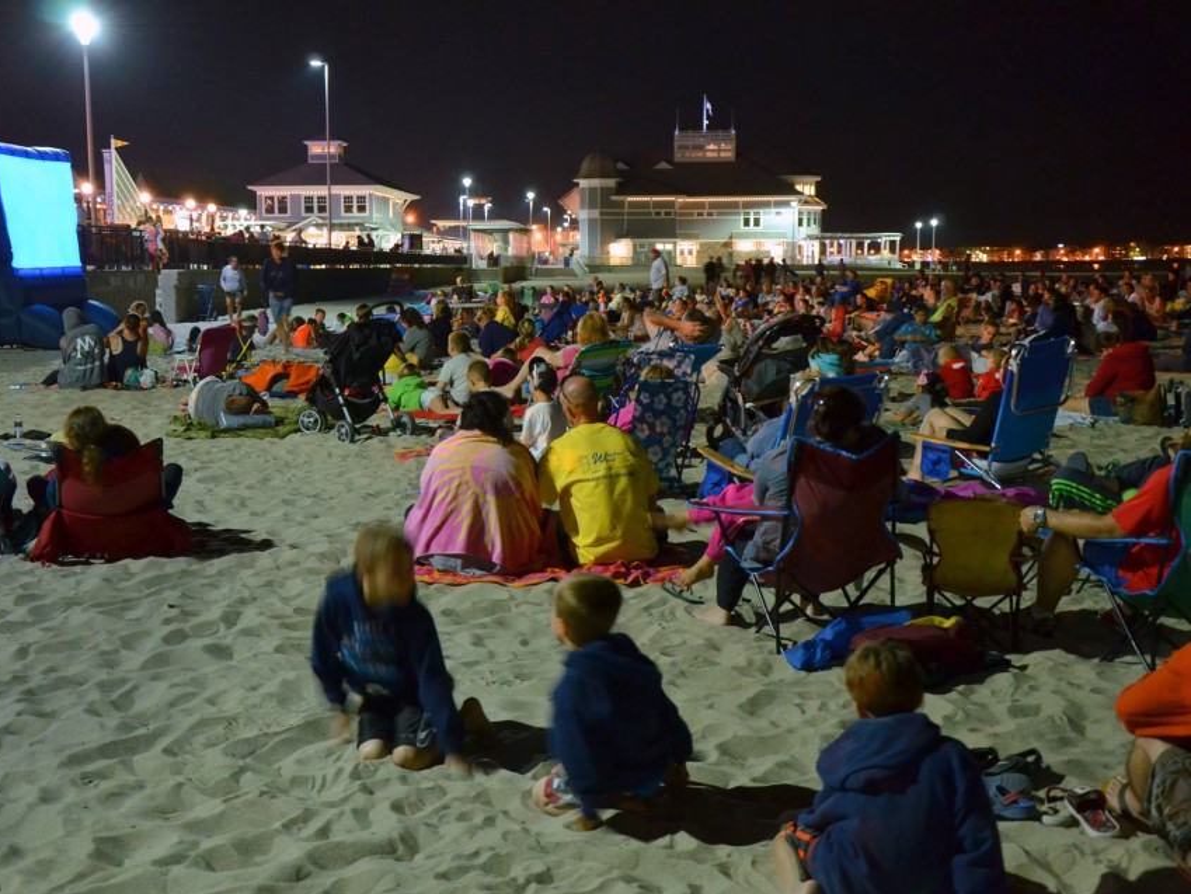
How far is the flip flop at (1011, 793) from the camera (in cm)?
402.0
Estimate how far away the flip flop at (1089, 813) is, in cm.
388.9
